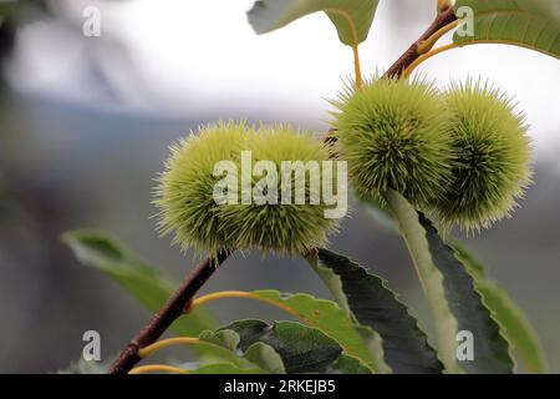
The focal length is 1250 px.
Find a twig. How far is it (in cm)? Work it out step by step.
Location: (168, 313)
Endpoints: (113, 373), (223, 251)
Size in pixels = sqrt((223 - 113)^2 + (373 - 251)^2) = 164 px
Physical size ≈ 8.7 cm
Depth = focal length * physical size / size in pixels = 1250 * 8.7 / 164 = 66.3 cm
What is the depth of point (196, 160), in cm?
64.8
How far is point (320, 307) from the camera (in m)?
0.68
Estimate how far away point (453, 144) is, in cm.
64.4
